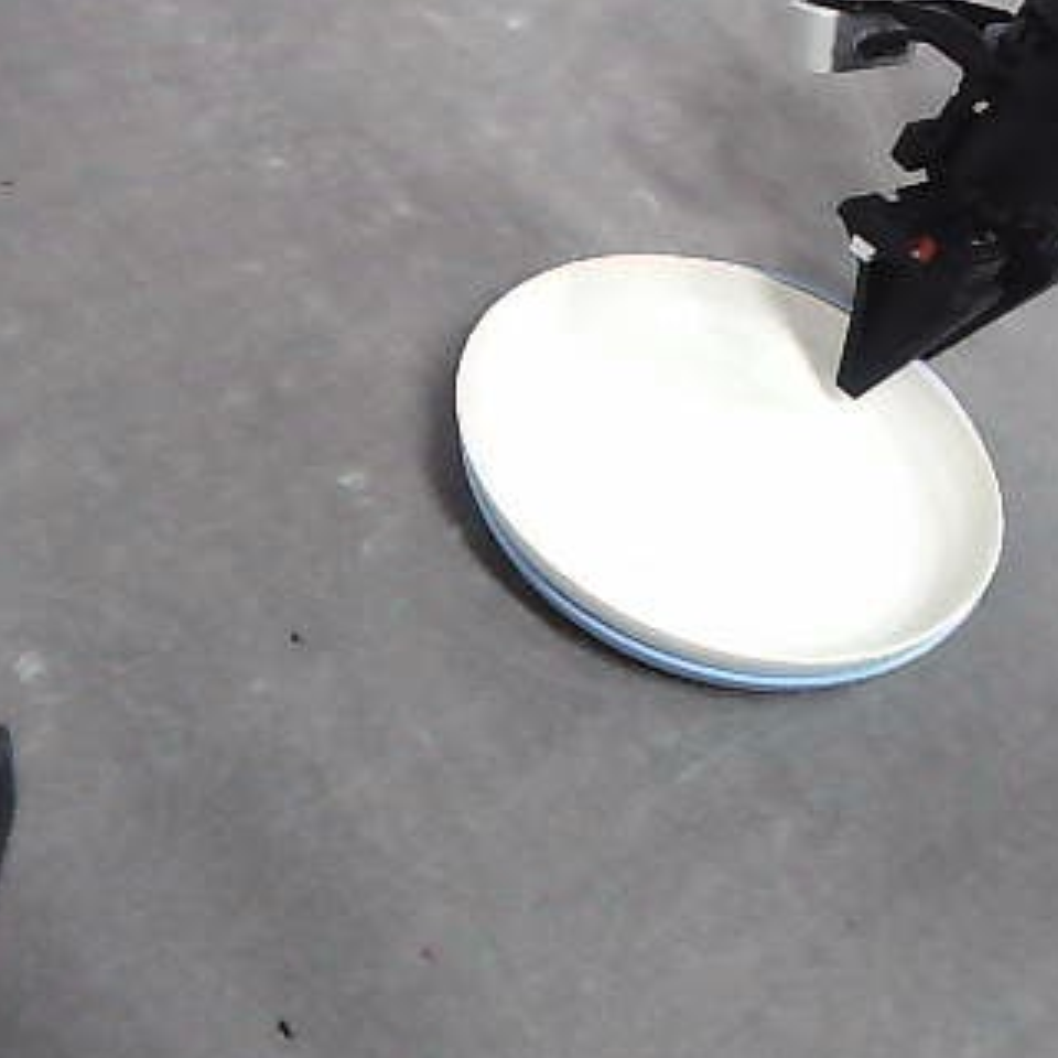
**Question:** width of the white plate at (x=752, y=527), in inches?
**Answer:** 7.8

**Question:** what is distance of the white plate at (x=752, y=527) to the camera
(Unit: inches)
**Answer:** 21.2

